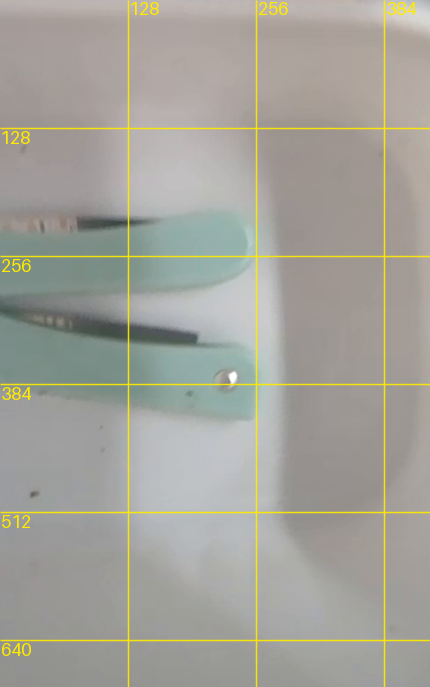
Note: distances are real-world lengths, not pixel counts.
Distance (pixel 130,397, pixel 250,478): 0.045 m.
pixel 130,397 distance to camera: 0.195 m.
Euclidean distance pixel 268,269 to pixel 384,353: 0.045 m.
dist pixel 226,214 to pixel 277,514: 0.095 m.
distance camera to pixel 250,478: 0.204 m.
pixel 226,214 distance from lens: 0.180 m.
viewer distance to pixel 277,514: 0.202 m.
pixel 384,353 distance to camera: 0.196 m.
